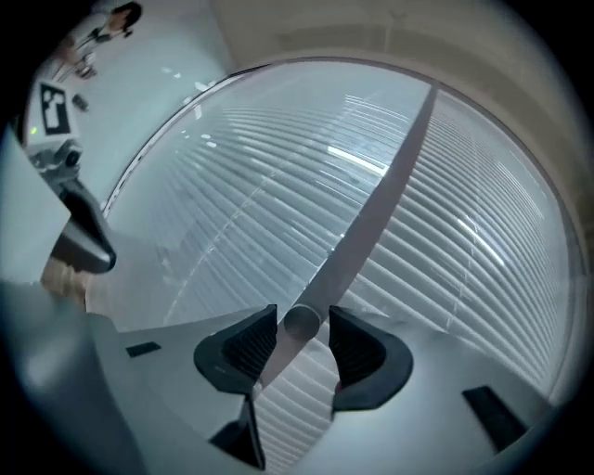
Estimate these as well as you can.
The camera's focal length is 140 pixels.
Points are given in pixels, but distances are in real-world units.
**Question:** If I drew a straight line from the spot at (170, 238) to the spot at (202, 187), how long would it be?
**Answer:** 121 millimeters

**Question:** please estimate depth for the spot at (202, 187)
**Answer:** 243 millimeters

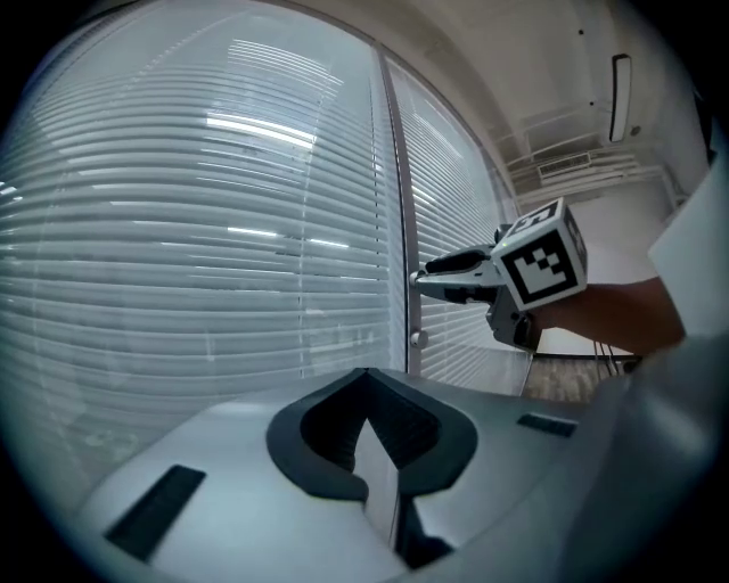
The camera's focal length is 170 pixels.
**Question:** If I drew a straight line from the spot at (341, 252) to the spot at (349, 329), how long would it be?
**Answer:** 104 millimeters

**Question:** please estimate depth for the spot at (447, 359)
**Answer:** 360 millimeters

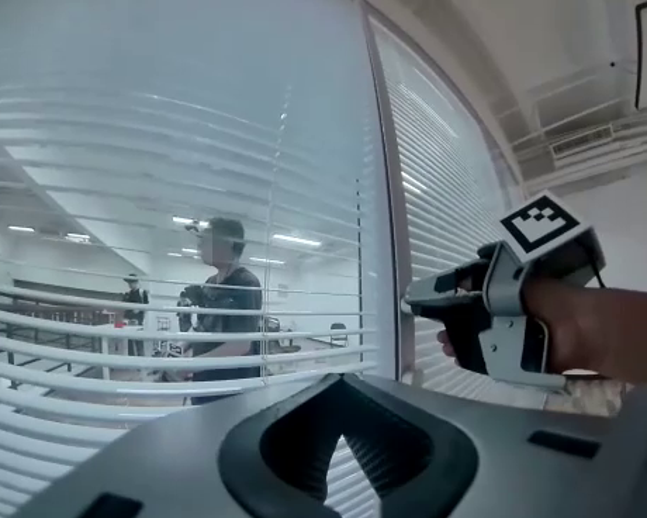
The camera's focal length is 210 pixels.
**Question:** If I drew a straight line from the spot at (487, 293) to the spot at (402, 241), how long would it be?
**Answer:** 158 millimeters

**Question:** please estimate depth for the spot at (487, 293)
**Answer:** 132 millimeters

